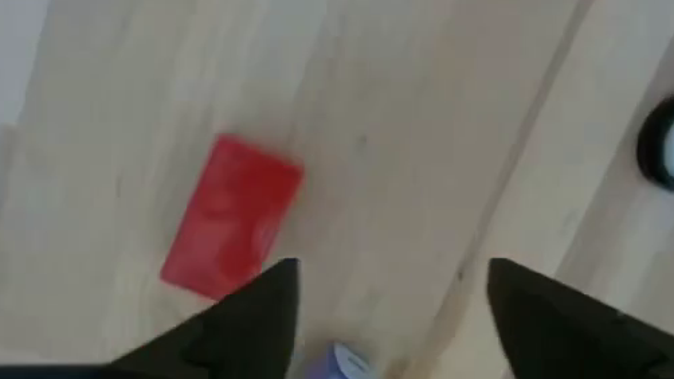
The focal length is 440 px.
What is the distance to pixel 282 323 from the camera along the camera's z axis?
0.294ft

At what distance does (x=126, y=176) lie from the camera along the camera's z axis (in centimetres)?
17.0

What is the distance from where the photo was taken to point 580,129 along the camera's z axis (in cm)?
18.3

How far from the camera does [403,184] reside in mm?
181

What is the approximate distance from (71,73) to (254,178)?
7.6 cm

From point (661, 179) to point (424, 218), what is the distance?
0.108 m

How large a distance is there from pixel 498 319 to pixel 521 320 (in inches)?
0.47

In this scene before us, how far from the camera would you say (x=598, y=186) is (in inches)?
7.46

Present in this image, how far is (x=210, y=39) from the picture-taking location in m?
0.162

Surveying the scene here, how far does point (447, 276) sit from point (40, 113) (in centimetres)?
17.4

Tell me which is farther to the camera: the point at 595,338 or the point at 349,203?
the point at 349,203

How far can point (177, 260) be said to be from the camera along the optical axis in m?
0.160

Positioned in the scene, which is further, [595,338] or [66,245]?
[66,245]

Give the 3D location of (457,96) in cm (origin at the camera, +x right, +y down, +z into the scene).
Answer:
(4.9, -3.8, 17.5)

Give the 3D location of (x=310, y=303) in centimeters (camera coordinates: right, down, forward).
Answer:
(-1.1, 4.9, 18.8)

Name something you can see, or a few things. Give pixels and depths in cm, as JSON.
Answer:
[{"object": "red block", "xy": [232, 214], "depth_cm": 15.9}]

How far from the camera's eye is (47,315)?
0.584 feet

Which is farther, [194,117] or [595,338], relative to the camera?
[194,117]
